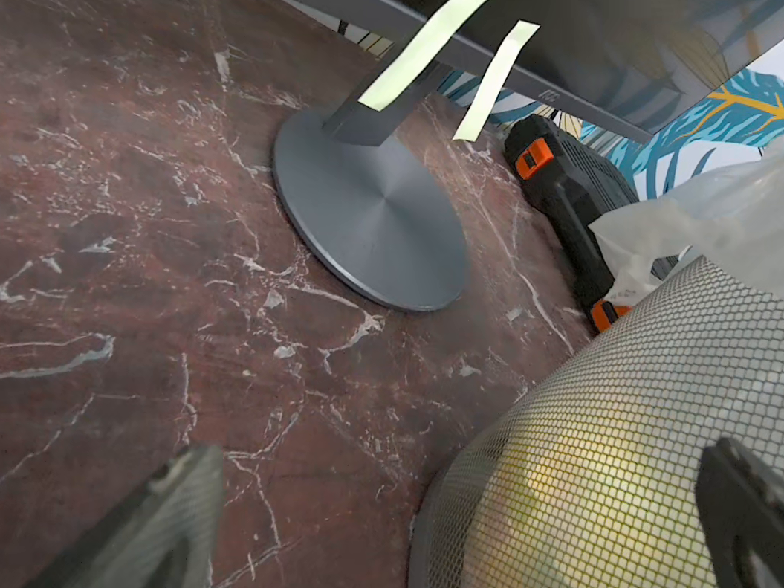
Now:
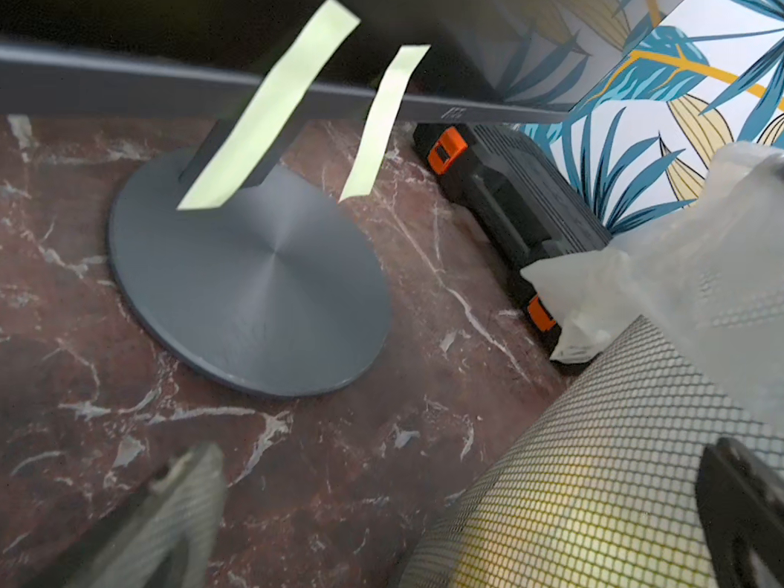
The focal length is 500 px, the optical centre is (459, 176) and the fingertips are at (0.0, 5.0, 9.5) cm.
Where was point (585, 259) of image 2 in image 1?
[644, 207]
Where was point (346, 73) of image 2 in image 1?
[477, 32]
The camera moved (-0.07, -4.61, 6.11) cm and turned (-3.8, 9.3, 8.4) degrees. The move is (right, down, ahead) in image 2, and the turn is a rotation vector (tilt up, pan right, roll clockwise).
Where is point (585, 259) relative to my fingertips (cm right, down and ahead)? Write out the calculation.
Same point in image 1: (644, 207)
Lens distortion: small
Without the rotation = (644, 207) rotated by (3.8, -9.3, -8.4) degrees = (556, 153)
Disparity in y = 153 - 259 = -106 px
Pixels from centre = 153 - 176 = -23 px
Depth = (focal length * move down - pixels from centre * move ahead) / disparity = (500 * (-4.61) - (-23) * 6.11) / (-106) = (-2305 - (-140.53)) / (-106) = -2164.47 / (-106) = 20.4 cm
Right of the camera ≈ 5.2 cm
Down from the camera ≈ 3.2 cm
Offset = (right, down, depth) - fingertips = (5.2, 3.2, 20.4) - (0.0, 5.0, 9.5) = (5.2, -1.8, 10.9) cm
Would the fingertips close on that exact spot? no
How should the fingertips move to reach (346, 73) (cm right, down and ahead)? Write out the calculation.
Same point in image 1: (477, 32)
Lens distortion: small, but non-square pixels can throw off triangulation
Estimated depth ≈ 17.9 cm
Right of the camera ≈ -4.0 cm
Down from the camera ≈ -3.4 cm
Offset = (right, down, depth) - fingertips = (-4.0, -3.4, 17.9) - (0.0, 5.0, 9.5) = (-4.0, -8.4, 8.4) cm
Would the fingertips close on that exact spot? no
